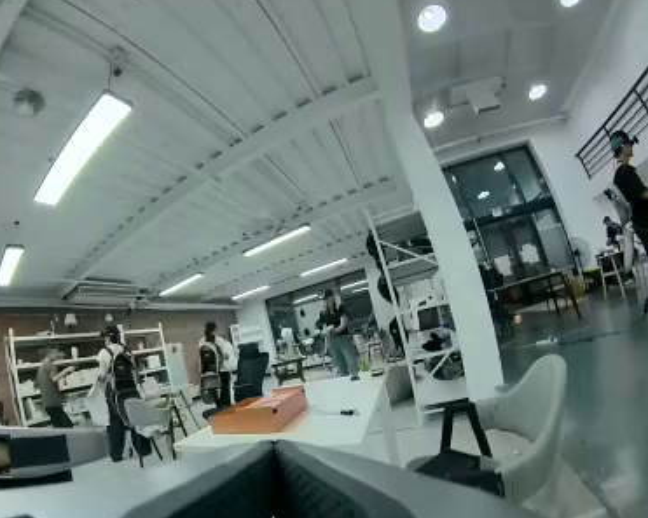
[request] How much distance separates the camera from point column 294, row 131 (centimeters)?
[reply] 233.3 centimeters.
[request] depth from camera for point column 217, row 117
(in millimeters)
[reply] 2136 millimeters.
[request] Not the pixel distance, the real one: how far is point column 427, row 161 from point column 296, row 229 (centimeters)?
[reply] 224.6 centimeters.
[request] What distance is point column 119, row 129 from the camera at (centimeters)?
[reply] 176.1 centimeters.
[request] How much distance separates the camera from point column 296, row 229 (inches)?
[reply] 159.2 inches.
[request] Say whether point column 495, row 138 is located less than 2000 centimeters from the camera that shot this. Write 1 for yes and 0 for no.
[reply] 1
